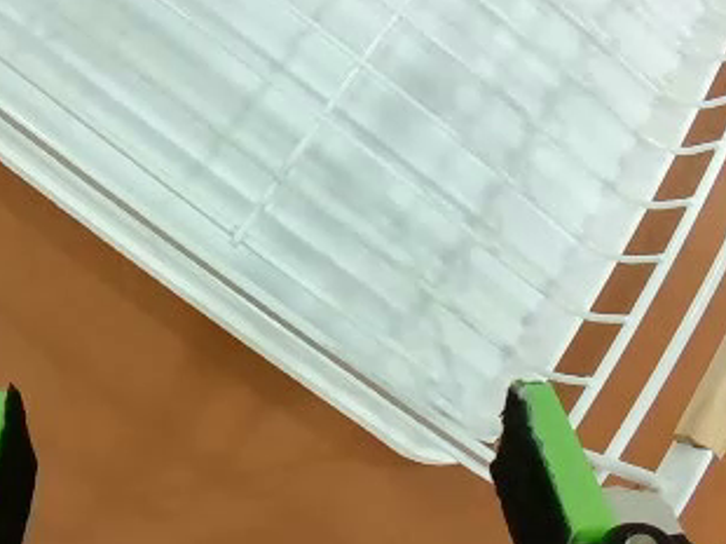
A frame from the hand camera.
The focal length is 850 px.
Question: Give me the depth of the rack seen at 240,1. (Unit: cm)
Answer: Its depth is about 29.6 cm.

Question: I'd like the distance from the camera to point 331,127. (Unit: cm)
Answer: Point 331,127 sits about 30.4 cm away.

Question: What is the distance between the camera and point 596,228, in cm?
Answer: 32.9 cm, roughly.

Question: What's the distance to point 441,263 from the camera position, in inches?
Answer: Roughly 12.3 in.

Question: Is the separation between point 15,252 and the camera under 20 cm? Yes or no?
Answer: no

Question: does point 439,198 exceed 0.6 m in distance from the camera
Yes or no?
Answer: no

